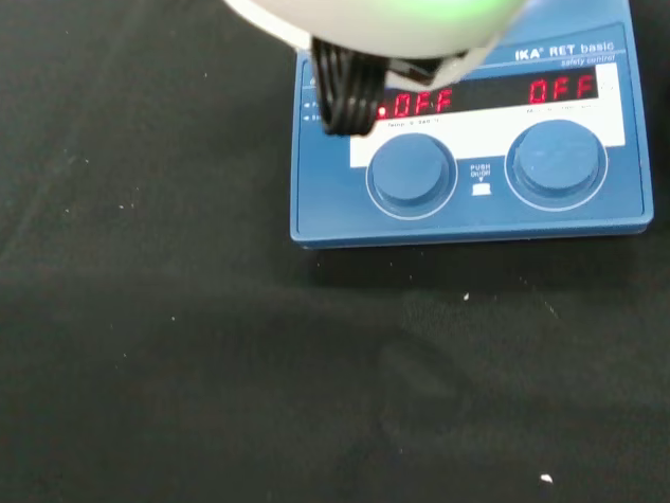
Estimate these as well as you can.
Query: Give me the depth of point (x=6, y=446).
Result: 30.2 cm.
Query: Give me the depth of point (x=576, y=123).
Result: 28.5 cm.
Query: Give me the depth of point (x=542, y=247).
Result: 29.9 cm.
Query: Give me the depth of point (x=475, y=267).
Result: 30.1 cm.
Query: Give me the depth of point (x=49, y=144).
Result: 42.6 cm.
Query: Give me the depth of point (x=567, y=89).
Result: 29.2 cm.
